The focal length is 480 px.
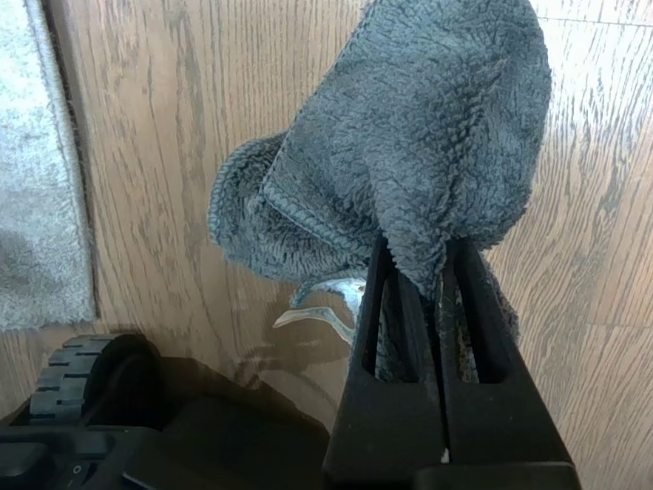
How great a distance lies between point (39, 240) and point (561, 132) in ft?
1.70

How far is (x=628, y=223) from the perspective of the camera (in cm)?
43.0

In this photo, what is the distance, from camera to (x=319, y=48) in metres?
0.41

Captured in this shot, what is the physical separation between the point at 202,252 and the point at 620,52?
433 millimetres

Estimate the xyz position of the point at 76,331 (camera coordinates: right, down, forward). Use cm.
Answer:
(-28.3, 9.8, 57.9)

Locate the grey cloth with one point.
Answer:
(411, 131)

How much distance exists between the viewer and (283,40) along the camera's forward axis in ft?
1.37

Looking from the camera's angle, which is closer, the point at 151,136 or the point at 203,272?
the point at 151,136

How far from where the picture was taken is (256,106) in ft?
1.45

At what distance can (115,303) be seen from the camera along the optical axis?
554 mm

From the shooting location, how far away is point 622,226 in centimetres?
43.2

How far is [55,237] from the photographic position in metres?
0.51

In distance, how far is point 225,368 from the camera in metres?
0.57

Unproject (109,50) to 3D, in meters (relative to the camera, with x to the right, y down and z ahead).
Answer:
(-0.189, -0.171, 0.444)

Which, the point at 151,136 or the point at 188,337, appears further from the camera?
the point at 188,337

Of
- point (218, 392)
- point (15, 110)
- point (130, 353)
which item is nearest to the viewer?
point (15, 110)

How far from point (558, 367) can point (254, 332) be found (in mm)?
341

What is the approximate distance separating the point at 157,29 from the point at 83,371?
318 millimetres
